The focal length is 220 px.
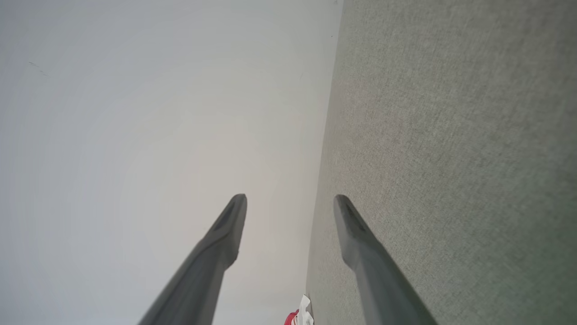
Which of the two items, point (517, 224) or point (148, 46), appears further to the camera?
point (148, 46)

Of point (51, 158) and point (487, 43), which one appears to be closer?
point (487, 43)

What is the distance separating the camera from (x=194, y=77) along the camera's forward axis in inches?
20.43

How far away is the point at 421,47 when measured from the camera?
0.461 ft

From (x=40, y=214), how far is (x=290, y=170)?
0.761 metres

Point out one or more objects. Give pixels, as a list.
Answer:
- garment (300, 315)

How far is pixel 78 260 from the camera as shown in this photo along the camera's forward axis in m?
0.711

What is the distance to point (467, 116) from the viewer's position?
112mm

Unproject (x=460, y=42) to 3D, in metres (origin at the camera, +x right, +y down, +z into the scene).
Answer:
(0.091, -0.062, 0.113)

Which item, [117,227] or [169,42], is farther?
[117,227]

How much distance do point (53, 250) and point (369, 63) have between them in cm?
102.8

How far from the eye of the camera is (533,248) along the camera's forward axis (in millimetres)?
83

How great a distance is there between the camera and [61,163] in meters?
0.572

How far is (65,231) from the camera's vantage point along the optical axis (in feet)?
2.204

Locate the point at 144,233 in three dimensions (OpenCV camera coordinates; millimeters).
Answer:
(-457, 230, 708)

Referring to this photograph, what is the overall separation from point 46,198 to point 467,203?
0.939 meters

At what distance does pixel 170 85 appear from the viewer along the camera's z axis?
1.700 feet

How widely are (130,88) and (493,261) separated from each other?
652 millimetres
